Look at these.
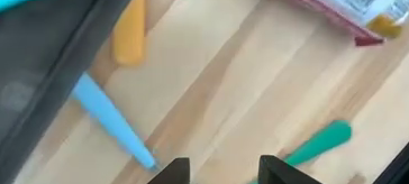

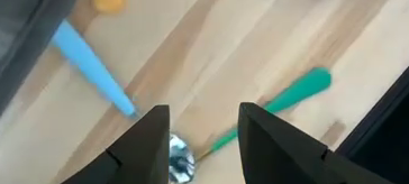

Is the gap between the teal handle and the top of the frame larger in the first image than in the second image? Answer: yes
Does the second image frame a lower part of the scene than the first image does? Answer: yes
